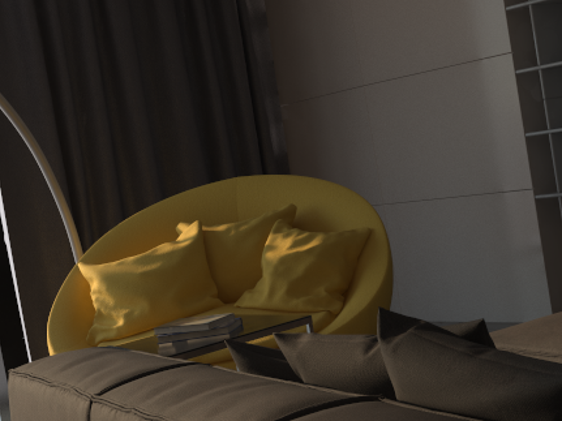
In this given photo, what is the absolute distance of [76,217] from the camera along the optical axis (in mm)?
6560

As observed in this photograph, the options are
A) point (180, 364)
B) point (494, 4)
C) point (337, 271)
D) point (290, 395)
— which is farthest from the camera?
point (494, 4)

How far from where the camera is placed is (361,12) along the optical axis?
6.54 m

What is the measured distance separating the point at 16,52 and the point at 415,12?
7.06ft

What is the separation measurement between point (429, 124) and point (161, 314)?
6.84 feet

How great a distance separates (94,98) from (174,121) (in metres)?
0.56

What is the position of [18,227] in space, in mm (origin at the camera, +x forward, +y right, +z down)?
(6273, -1372, 92)

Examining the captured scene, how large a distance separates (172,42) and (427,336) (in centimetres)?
542

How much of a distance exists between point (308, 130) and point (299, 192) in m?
1.98

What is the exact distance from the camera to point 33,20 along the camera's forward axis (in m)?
6.37

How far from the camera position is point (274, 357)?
236 cm

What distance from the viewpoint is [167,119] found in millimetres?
7021

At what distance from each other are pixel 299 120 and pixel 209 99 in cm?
60

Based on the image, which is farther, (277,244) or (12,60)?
(12,60)

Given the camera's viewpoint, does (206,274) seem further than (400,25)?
No

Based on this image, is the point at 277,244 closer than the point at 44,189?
Yes

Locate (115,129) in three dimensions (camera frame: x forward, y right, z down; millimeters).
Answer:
(6833, -949, -468)

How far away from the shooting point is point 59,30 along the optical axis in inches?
256

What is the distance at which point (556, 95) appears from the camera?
5623 millimetres

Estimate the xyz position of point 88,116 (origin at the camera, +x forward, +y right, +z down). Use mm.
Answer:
(6659, -1075, -528)

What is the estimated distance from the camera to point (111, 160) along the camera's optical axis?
6673mm

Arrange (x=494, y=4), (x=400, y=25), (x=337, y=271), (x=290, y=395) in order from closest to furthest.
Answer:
1. (x=290, y=395)
2. (x=337, y=271)
3. (x=494, y=4)
4. (x=400, y=25)

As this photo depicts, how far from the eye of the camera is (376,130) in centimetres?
661
